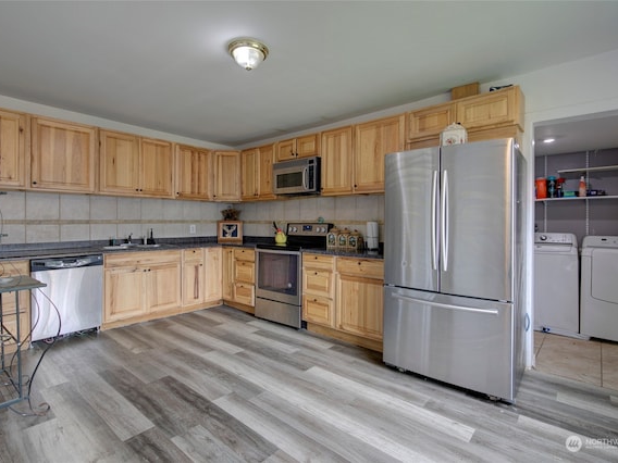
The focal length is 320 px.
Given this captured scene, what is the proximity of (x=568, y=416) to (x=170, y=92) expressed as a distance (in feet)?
13.4

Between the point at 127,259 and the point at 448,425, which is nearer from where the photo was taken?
the point at 448,425

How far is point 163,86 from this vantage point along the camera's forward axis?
2.97 m

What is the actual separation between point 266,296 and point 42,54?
3079mm

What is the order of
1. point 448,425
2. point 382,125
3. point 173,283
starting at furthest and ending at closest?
point 173,283 → point 382,125 → point 448,425

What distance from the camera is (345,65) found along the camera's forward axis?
8.57 ft

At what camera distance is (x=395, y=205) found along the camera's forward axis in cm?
266

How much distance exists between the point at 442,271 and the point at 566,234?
8.21ft

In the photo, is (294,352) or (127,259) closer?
(294,352)

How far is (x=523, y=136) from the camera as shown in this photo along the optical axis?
2.79 meters

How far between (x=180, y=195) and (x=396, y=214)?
3.02 metres

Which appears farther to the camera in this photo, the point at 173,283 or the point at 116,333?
the point at 173,283

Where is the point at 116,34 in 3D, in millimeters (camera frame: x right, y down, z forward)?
(-1300, -1335, 2125)

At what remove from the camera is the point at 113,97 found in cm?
320

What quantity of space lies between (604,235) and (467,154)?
3132 mm

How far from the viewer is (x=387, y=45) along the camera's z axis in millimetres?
2308

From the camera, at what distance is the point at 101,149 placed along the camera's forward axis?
359 centimetres

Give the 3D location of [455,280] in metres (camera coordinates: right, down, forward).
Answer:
(1.06, 0.36, 2.37)

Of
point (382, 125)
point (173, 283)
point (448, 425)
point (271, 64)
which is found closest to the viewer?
point (448, 425)

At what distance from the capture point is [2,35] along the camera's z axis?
2.11m

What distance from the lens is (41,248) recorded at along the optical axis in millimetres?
3399

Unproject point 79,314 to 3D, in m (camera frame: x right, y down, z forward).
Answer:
(-2.36, 0.86, 3.23)

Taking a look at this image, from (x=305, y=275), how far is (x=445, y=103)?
7.24 ft
